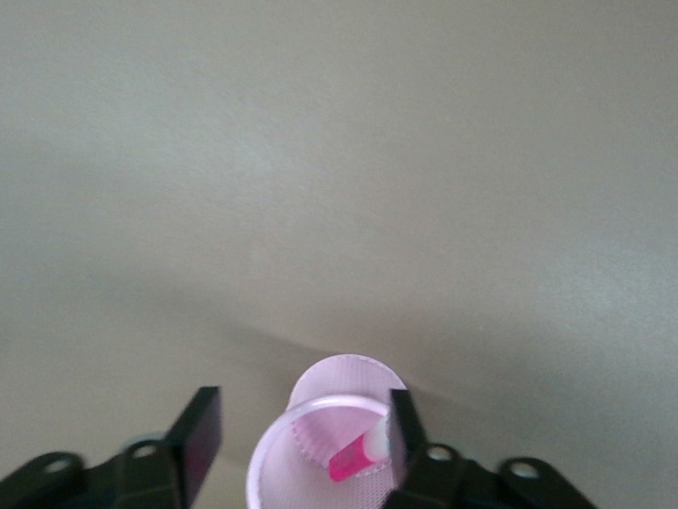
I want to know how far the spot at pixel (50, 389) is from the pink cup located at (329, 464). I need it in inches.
8.0
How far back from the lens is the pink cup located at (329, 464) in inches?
10.1
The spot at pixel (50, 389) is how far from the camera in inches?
12.0
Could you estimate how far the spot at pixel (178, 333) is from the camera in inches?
11.7
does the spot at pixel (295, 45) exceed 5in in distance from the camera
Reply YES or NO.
YES
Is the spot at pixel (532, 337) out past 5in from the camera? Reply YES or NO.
YES
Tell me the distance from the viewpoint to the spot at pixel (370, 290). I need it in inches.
11.4
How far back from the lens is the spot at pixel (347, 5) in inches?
11.4
